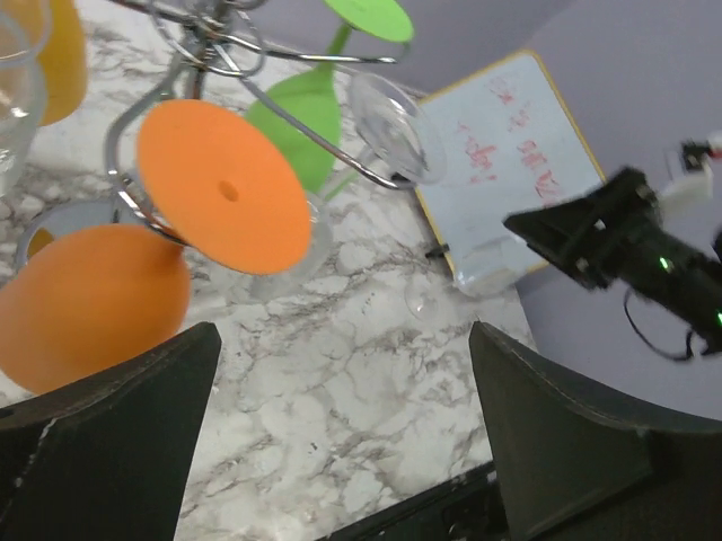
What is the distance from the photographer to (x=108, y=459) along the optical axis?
85 millimetres

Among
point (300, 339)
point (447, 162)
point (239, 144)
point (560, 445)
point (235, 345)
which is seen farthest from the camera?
point (447, 162)

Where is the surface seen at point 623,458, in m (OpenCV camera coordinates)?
(0.037, 0.026, 0.063)

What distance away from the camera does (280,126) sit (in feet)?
1.095

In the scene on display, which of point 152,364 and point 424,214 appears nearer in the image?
point 152,364

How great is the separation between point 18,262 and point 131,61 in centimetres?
30.3

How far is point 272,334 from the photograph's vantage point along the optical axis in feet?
1.736

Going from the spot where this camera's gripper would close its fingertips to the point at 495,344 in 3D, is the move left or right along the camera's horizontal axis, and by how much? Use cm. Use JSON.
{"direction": "right", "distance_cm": 4.3}

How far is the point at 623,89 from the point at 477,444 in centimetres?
64.8

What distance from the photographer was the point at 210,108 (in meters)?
0.174

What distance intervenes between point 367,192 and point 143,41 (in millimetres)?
373

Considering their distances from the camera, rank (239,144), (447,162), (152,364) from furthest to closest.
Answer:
(447,162) > (239,144) > (152,364)

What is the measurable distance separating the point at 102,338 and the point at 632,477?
7.64 inches

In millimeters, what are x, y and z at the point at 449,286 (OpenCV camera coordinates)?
(145, 19, 759)

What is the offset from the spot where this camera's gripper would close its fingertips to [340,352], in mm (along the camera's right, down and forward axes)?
(-25, 81, 429)

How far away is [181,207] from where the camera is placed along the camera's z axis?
145mm

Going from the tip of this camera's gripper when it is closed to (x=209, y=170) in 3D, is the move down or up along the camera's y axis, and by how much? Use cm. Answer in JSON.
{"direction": "up", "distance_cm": 5.8}

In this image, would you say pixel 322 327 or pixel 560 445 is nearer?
pixel 560 445

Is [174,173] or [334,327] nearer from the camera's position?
[174,173]

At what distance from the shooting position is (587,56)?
31.61 inches

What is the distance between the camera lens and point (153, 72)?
1.862 feet

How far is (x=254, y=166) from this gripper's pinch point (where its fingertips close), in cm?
8.1

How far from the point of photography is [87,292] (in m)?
0.182

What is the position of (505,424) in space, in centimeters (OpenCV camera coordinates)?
(3.7, 3.9, 11.5)

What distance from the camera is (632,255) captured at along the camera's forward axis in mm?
386

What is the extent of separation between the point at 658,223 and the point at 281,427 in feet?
1.419
